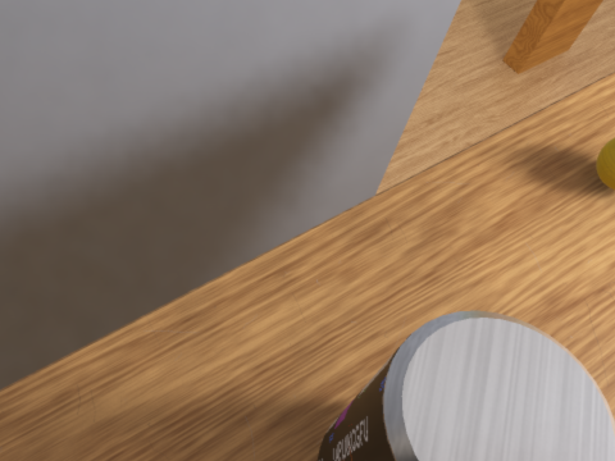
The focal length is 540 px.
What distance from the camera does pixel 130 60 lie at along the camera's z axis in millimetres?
526

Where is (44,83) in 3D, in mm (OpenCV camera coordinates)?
(-243, -136, 484)

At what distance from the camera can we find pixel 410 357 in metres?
0.158

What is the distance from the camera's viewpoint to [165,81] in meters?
0.576

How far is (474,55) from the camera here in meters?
1.723

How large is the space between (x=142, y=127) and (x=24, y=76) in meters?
0.157

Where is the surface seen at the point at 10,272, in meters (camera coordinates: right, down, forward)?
(-0.379, 0.053, 0.658)

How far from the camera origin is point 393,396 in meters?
0.153

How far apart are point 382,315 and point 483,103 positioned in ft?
4.772

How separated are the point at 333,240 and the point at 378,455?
0.565 feet

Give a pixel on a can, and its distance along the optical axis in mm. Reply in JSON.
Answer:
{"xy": [473, 439], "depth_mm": 148}

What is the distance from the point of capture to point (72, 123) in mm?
540

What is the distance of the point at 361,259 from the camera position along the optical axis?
0.316m

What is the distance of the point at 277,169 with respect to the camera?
0.868 metres

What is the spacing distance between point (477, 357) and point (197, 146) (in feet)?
1.928
